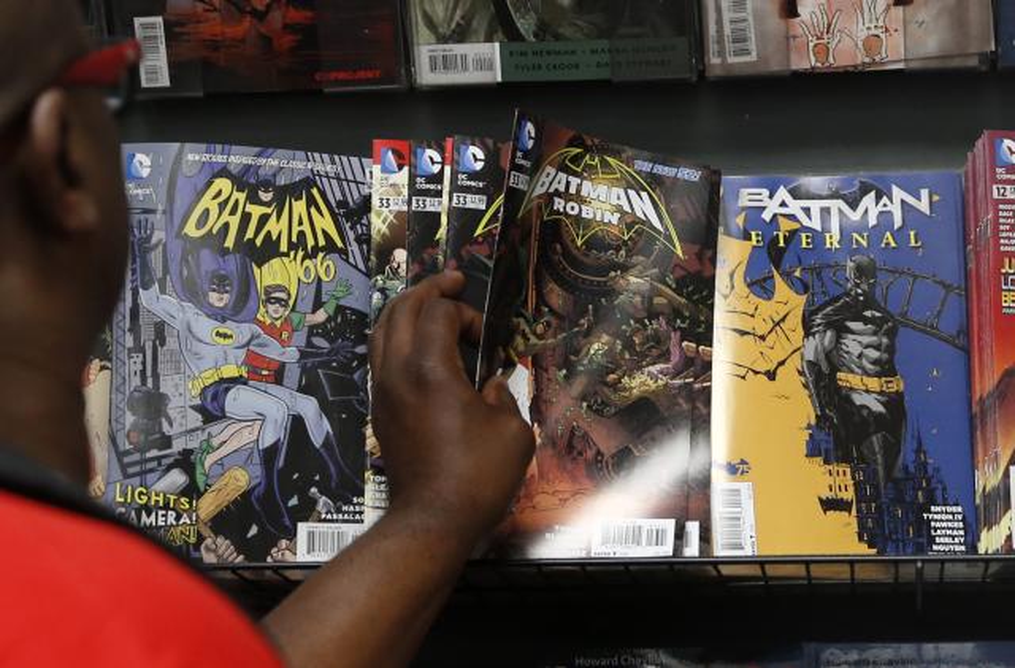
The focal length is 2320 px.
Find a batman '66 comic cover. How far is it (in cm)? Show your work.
Location: (241, 351)
Edge pixels: (238, 557), (245, 148)
Apparent span = sqrt((245 - 238)**2 + (557 - 148)**2) = 409 px
True span ~ 26.1 cm
Distance from the camera = focal length * true span / apparent span = 2320 * 26.1 / 409 = 148.0 cm
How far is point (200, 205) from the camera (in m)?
1.50
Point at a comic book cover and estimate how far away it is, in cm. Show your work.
Location: (608, 341)
Edge pixels: (605, 142), (611, 554)
Apparent span = sqrt((611 - 605)**2 + (554 - 142)**2) = 412 px
True span ~ 25.4 cm
Distance from the camera = focal length * true span / apparent span = 2320 * 25.4 / 412 = 143.0 cm
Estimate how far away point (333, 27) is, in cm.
160.5
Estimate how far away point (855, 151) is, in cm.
163.1
